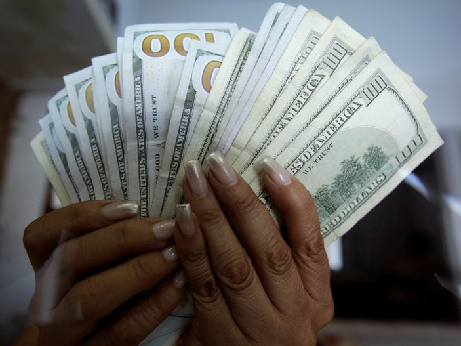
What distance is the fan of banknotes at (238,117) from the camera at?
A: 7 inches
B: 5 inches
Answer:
A: 7 inches
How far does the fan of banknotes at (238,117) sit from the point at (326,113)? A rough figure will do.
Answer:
2 inches.
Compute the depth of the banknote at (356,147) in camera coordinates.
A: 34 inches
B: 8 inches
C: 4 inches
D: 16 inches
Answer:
B: 8 inches
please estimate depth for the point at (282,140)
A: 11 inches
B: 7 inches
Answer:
B: 7 inches
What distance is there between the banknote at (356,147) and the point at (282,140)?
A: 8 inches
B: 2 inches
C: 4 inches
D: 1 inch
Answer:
B: 2 inches
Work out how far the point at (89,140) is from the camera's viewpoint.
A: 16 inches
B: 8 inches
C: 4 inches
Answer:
B: 8 inches
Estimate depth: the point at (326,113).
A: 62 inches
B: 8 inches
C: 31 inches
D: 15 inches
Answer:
B: 8 inches
